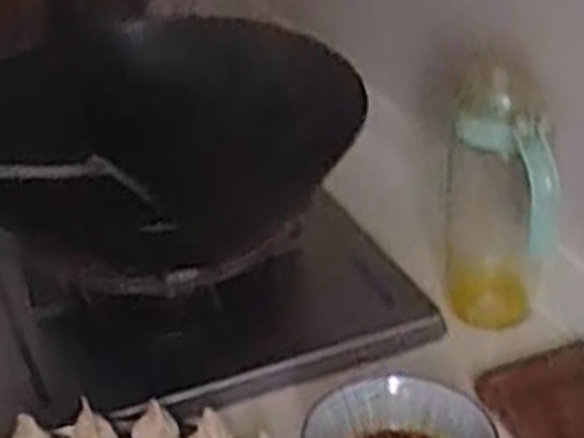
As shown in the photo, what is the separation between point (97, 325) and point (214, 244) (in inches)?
5.51

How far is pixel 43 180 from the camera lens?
0.85 m

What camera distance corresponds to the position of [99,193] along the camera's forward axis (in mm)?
866

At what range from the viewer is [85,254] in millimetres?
884

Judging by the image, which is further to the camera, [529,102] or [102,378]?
[102,378]

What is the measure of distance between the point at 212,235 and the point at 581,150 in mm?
464

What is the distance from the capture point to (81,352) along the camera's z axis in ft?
3.10

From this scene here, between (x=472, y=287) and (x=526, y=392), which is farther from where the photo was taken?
(x=472, y=287)

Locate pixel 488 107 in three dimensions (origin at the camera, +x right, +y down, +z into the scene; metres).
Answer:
(0.140, -0.079, 0.809)

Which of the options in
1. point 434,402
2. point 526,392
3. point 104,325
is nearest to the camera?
point 434,402

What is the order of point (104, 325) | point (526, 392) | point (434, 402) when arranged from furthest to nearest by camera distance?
point (104, 325), point (526, 392), point (434, 402)

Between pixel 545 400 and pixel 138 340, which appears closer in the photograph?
pixel 545 400

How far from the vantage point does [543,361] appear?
2.754ft

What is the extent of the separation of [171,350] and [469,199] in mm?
283

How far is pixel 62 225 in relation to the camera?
86.8 centimetres

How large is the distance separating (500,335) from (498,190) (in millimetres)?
116

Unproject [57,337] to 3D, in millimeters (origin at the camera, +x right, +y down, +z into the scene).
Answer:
(-198, 100, 932)

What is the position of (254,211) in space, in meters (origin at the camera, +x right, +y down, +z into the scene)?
(-0.030, -0.006, 0.866)

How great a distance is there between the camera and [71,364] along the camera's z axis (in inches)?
37.50

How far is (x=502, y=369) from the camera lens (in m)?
0.84

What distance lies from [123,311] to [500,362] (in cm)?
30.7

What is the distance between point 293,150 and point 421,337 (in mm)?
177

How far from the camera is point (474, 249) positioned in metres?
0.91
